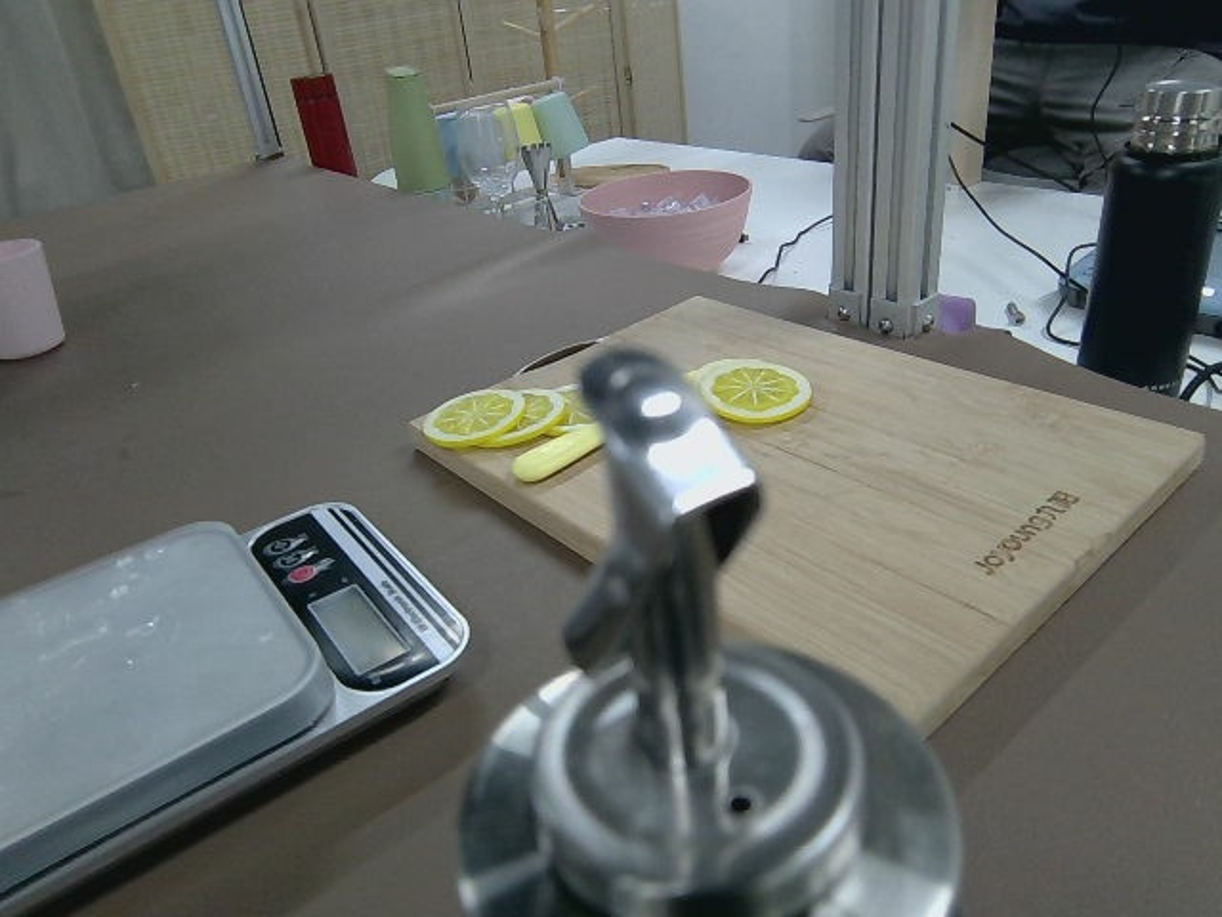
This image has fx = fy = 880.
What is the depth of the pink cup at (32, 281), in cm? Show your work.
Real size ≈ 9.2 cm
Opposite edges: (32, 239), (32, 354)
Size in pixels = 354 - 239 = 115 px
Distance from the camera = focal length · real size / size in pixels = 880 · 9.2 / 115 = 70.4 cm
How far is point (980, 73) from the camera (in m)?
1.15
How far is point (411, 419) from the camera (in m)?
0.54
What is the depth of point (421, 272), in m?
0.80
